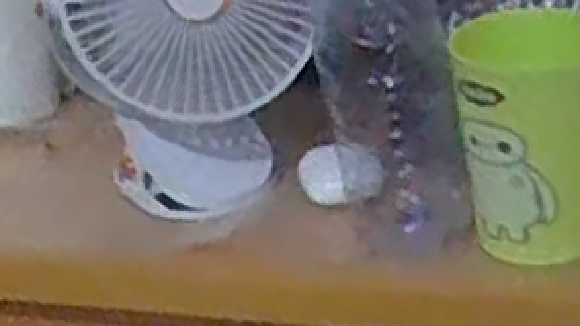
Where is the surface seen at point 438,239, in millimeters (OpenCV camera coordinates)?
(81, 42, 647)

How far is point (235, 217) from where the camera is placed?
69.9 centimetres

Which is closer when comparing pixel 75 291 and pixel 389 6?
pixel 389 6

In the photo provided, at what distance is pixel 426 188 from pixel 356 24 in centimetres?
11.9

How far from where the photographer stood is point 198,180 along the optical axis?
72.2 centimetres

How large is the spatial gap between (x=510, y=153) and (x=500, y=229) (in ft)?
0.176

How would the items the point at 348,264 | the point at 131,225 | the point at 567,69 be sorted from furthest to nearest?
the point at 131,225
the point at 348,264
the point at 567,69

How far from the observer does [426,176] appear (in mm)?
665

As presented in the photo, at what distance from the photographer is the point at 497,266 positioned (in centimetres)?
62.4

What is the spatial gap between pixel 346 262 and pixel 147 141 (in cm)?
16.8

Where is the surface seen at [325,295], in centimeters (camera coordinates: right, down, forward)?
(1.9, 7.2, 63.9)

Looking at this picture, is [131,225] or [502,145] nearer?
[502,145]

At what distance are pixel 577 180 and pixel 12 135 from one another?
1.409 ft

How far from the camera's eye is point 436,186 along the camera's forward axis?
666 mm

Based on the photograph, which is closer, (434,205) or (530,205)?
(530,205)

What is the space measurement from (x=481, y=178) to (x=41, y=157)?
1.108 ft

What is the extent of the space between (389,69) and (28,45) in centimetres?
32.8

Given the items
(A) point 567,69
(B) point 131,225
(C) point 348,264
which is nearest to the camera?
(A) point 567,69

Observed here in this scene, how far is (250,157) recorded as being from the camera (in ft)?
2.419

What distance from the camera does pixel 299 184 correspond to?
0.719 meters

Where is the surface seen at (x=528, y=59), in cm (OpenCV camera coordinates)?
(11.4, -4.9, 56.2)

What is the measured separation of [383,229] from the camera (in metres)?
0.639

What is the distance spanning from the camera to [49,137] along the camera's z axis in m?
0.830
